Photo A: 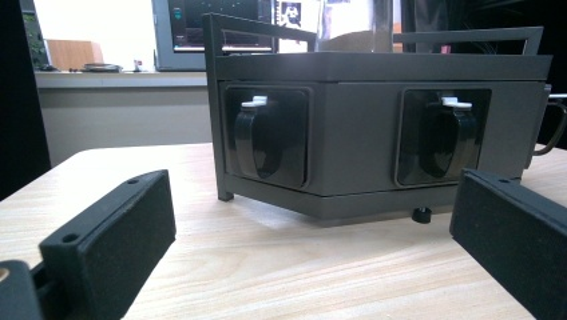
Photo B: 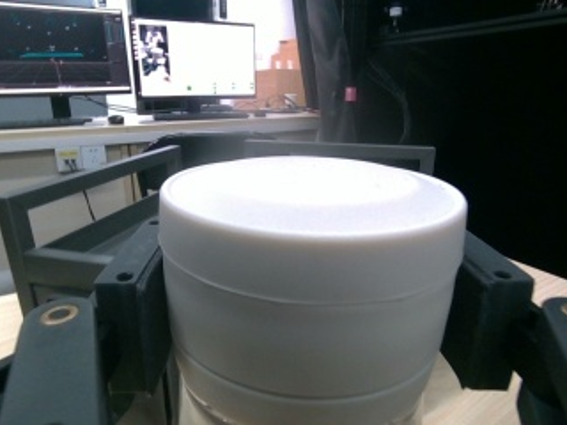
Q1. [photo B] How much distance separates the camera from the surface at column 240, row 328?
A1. 0.2 feet

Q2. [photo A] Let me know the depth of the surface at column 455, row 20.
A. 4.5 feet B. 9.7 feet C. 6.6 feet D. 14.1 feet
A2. A

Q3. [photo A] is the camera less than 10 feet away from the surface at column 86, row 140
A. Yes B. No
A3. A

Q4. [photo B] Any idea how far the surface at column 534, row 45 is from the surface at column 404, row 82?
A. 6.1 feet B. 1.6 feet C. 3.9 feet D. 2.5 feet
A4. B

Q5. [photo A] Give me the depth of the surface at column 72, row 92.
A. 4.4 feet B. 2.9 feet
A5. A

